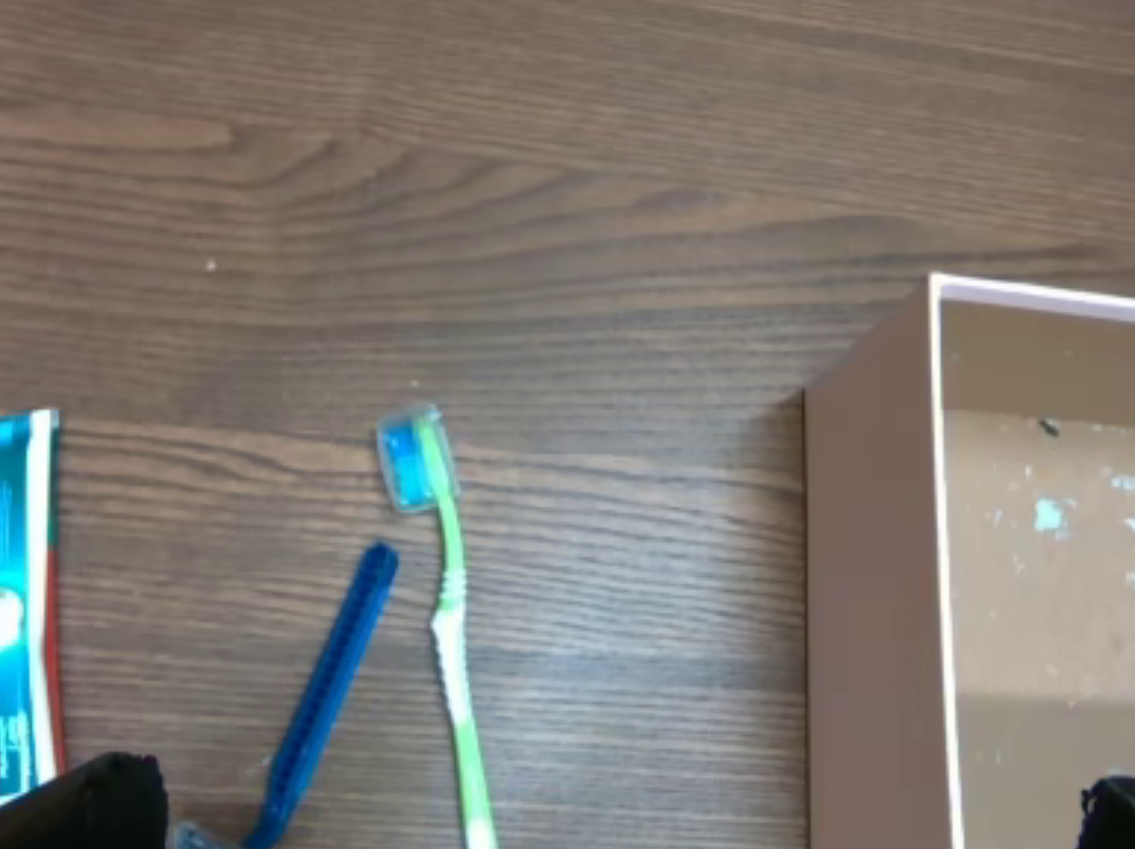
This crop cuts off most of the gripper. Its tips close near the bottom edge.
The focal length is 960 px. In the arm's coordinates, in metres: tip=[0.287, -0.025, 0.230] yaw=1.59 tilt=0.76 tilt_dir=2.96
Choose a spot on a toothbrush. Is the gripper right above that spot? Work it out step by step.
Toothbrush: pixel (414, 440)
Spot straight below the gripper: (476, 767)
Gap right in the picture ≈ -0.028 m
Gap up in the picture ≈ 0.109 m
Picture right, in the arm's axes = (cos(yaw), sin(yaw)) = (cos(1.59), sin(1.59)) = (-0.019, 1.000)
Picture up, in the arm's axes = (-sin(yaw), cos(yaw)) = (-1.000, -0.019)
Move = gap right · picture right + gap up · picture up = -0.028 · (-0.019, 1.000) + 0.109 · (-1.000, -0.019) = (-0.108, -0.030) m
Target = tip + move = (0.287, -0.025) + (-0.108, -0.030) = (0.179, -0.055) m
Length of the move = √((-0.108)² + (-0.030)²) = 0.112 m
Lined up (within 0.02 m)? 0.112 ≥ 0.02, so no
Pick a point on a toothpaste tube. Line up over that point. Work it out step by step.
Toothpaste tube: pixel (7, 449)
Spot straight below the gripper: (476, 767)
Gap right in the picture ≈ -0.158 m
Gap up in the picture ≈ 0.097 m
Picture right, in the arm's axes = (cos(yaw), sin(yaw)) = (cos(1.59), sin(1.59)) = (-0.019, 1.000)
Picture up, in the arm's axes = (-sin(yaw), cos(yaw)) = (-1.000, -0.019)
Move = gap right · picture right + gap up · picture up = -0.158 · (-0.019, 1.000) + 0.097 · (-1.000, -0.019) = (-0.094, -0.160) m
Target = tip + move = (0.287, -0.025) + (-0.094, -0.160) = (0.193, -0.185) m
Length of the move = √((-0.094)² + (-0.160)²) = 0.186 m
Lined up to begin with (within 0.02 m)? 0.186 ≥ 0.02, so no
